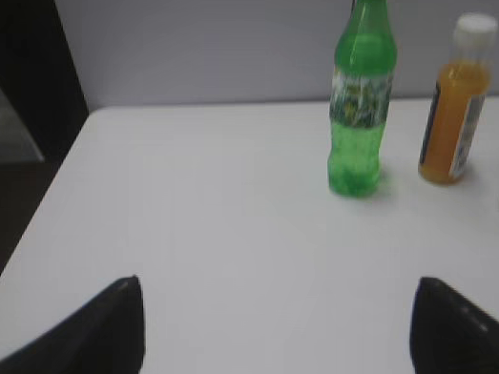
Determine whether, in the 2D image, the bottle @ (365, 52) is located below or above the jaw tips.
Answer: above
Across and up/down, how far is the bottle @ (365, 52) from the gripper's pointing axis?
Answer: 3.5 inches right, 1.4 inches up
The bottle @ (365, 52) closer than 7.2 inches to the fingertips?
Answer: nope
